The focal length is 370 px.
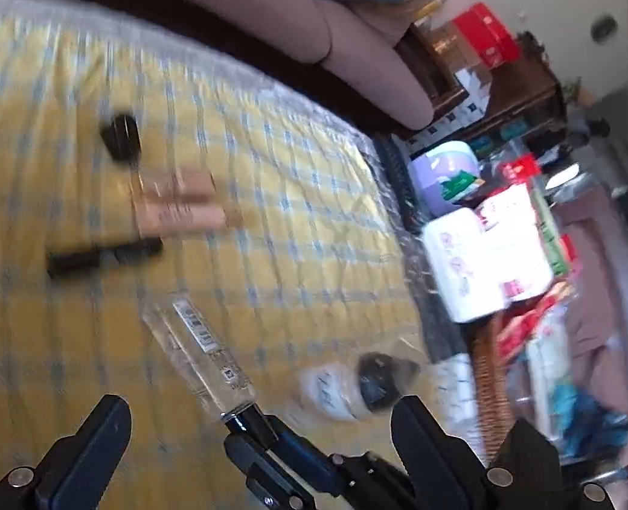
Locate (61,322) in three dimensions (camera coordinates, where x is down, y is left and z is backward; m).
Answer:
(0.031, 0.125, -0.153)

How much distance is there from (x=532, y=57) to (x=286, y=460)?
8.724 feet

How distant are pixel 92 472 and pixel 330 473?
134mm

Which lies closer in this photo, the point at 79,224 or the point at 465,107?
the point at 79,224

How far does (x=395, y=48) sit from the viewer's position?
145.8cm

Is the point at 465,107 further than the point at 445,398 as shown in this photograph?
Yes

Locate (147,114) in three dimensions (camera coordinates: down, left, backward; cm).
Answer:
(-11.3, 12.4, -25.3)

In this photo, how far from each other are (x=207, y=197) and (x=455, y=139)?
217.6 centimetres

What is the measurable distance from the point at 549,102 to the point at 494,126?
1.589 ft

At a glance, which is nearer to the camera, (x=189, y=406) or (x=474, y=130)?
(x=189, y=406)

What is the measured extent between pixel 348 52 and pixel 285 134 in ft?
2.472

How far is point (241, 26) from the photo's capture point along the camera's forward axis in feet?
2.453

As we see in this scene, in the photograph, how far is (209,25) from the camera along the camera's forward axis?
0.720 m

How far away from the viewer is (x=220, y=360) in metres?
0.183

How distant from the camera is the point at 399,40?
145.2 cm

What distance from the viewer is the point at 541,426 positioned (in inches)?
17.03

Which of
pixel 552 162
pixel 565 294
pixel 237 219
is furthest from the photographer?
pixel 552 162

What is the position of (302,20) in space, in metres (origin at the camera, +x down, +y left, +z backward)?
(-0.596, 0.006, -0.808)

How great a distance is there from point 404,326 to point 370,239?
10.9 centimetres

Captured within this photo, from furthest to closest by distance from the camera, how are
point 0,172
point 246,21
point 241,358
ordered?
point 246,21, point 241,358, point 0,172

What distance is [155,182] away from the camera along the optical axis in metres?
0.222

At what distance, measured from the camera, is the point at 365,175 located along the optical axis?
50.1cm

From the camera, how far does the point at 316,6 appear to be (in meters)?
0.899
